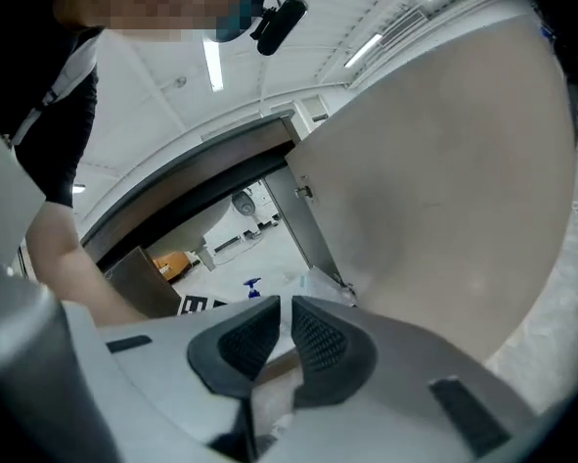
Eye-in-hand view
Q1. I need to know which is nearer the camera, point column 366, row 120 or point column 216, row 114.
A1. point column 366, row 120

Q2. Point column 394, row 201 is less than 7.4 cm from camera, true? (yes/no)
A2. No

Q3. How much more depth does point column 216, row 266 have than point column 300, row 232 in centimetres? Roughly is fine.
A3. 163

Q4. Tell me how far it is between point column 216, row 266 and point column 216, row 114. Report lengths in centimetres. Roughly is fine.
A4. 317

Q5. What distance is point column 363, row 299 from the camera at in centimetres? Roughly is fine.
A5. 34

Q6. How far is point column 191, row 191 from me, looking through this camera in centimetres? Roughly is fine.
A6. 23

